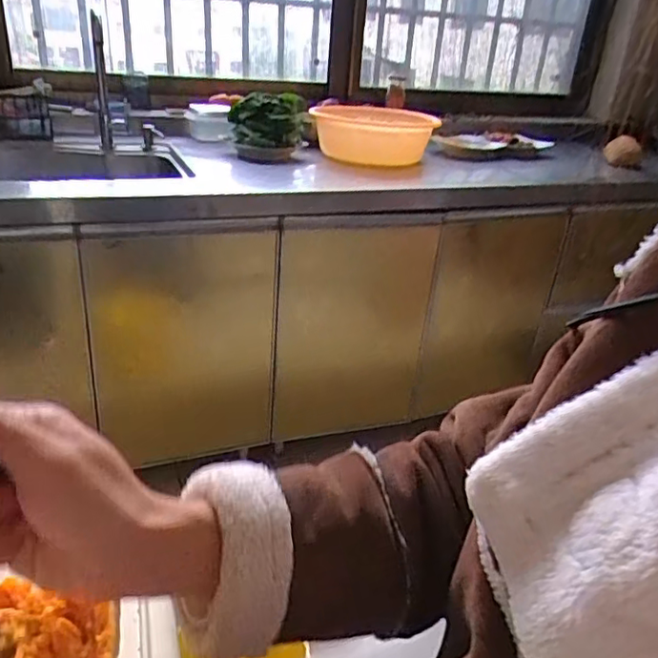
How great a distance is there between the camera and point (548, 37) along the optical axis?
6.904ft

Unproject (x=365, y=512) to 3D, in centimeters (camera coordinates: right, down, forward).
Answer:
(2.1, 10.7, 35.4)

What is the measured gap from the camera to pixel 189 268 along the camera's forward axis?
1735mm

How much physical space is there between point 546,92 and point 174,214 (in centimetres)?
153.5

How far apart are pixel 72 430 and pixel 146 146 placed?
4.336 feet

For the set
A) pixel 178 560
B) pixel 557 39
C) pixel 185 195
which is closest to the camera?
pixel 178 560

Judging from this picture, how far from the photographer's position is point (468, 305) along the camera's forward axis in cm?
161.8

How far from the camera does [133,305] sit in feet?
5.788

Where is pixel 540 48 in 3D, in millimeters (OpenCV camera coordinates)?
(738, -981, 2111)

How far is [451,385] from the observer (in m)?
1.763

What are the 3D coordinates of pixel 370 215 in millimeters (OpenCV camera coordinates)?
(92, -253, 1343)

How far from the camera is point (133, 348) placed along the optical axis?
1.914 m

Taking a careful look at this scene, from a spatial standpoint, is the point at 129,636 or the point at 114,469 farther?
the point at 129,636

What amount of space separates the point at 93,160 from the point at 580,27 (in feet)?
5.557

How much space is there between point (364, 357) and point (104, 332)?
31.32 inches

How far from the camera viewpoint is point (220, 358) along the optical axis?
215.9 centimetres

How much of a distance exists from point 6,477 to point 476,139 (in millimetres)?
1628

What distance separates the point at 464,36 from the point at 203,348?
1.371m

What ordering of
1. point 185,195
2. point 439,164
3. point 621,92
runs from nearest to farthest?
point 185,195 < point 439,164 < point 621,92

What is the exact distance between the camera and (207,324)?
1998 millimetres

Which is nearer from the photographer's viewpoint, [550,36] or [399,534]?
[399,534]

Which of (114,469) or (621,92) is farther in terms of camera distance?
(621,92)

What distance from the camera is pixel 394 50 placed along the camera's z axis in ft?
6.455
